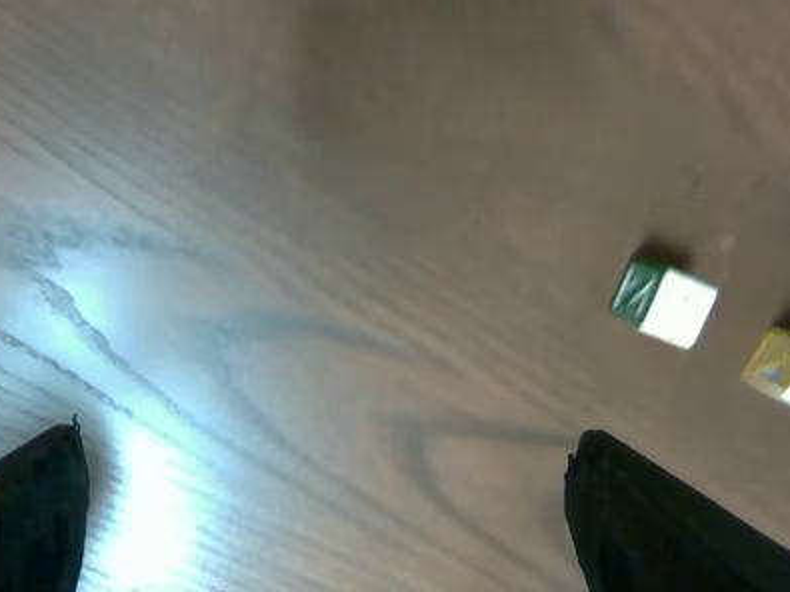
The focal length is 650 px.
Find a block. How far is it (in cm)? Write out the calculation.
Pixel: (665, 301)
Opposite edges: (647, 335), (676, 271)
Span in the image = √((676 - 647)² + (335 - 271)²) = 70 px
Actual span ≈ 3.3 cm
Depth = focal length · actual span / span in the image = 650 · 3.3 / 70 = 30.6 cm
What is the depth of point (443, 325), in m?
0.320
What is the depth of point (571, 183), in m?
0.319
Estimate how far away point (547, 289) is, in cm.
32.5
